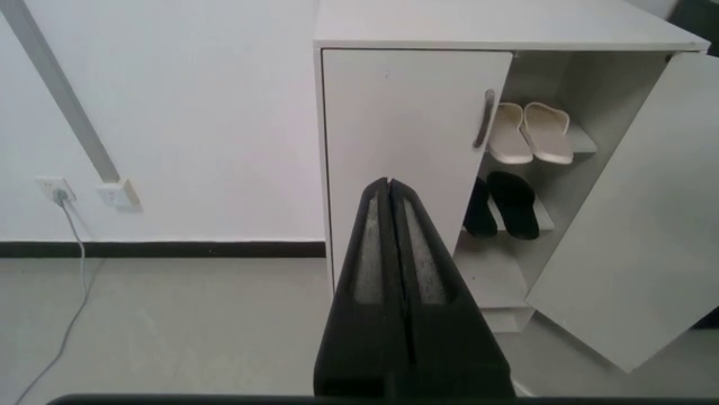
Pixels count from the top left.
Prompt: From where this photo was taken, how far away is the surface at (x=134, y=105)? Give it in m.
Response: Looks like 0.860 metres.

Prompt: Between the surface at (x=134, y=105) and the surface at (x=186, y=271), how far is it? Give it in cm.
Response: roughly 55.6 centimetres

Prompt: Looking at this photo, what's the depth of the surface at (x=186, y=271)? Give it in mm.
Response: Roughly 1185 millimetres from the viewpoint.

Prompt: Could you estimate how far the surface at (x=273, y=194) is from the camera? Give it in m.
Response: Looks like 1.054 metres.

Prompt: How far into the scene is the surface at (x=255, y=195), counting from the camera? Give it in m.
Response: That's 1.056 metres.

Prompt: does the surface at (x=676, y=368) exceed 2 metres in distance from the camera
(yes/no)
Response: no

